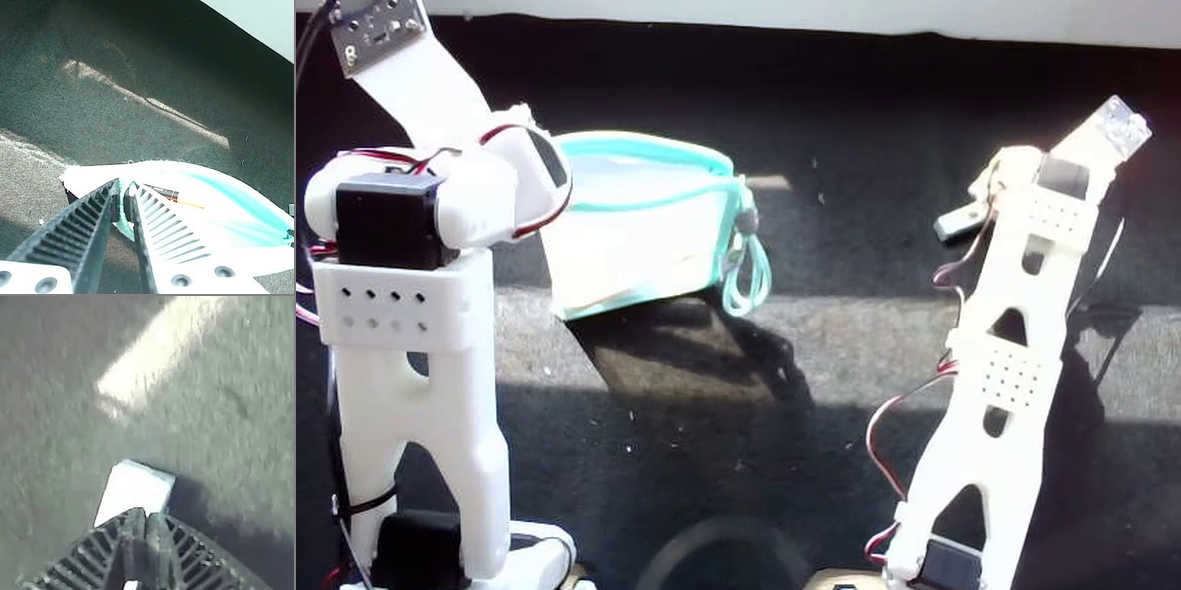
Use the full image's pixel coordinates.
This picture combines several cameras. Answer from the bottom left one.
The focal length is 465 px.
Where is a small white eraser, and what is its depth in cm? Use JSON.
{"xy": [138, 491], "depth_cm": 14.4}
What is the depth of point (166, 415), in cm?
14.4
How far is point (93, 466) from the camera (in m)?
0.151
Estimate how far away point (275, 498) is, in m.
0.138
